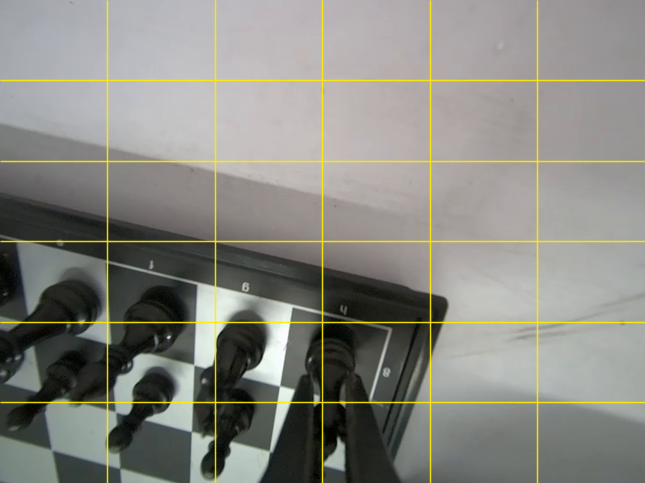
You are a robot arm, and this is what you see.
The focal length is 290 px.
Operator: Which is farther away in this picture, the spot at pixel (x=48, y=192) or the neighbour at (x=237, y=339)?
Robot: The spot at pixel (x=48, y=192)
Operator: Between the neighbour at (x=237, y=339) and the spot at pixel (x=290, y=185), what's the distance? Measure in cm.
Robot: 5.6 centimetres
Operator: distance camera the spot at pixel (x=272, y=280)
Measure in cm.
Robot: 10.3 centimetres
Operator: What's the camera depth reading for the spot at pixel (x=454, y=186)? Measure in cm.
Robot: 10.4 centimetres
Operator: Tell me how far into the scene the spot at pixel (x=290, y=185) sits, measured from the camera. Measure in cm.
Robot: 11.1 centimetres
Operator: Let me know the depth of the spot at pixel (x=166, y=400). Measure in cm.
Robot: 12.3 centimetres
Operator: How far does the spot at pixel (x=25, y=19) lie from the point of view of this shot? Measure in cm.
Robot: 10.3 centimetres
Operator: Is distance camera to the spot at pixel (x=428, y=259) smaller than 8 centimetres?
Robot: Nope
